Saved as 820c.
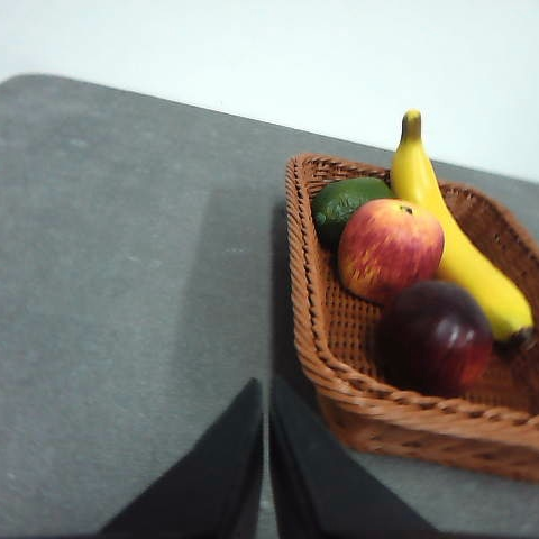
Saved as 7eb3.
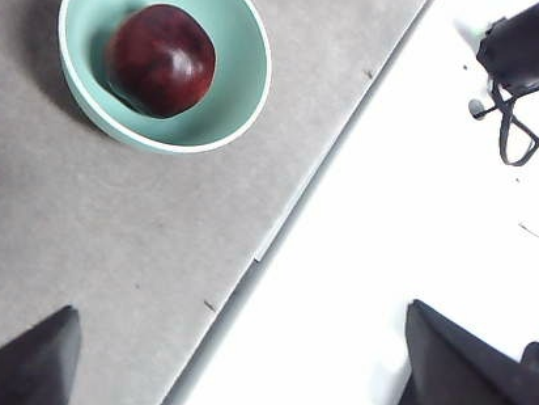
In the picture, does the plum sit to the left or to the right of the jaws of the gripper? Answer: left
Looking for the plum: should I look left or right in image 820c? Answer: right
